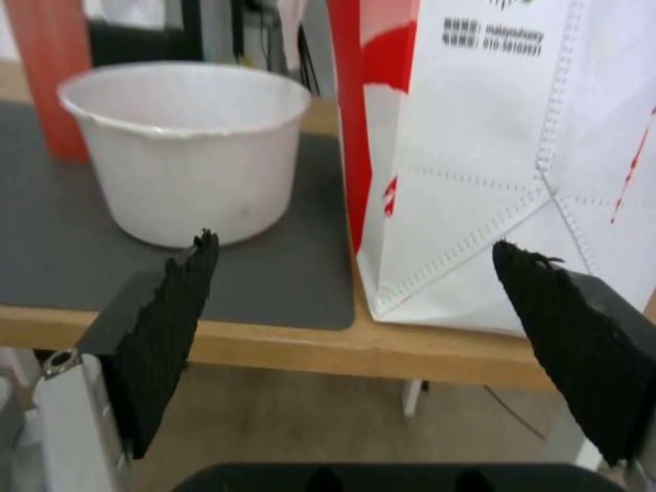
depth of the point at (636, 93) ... 19.2 cm
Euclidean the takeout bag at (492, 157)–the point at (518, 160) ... 1.6 cm
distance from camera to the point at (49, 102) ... 39.2 cm
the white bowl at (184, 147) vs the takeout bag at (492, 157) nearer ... the takeout bag
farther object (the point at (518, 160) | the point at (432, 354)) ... the point at (432, 354)
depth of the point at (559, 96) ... 19.9 cm
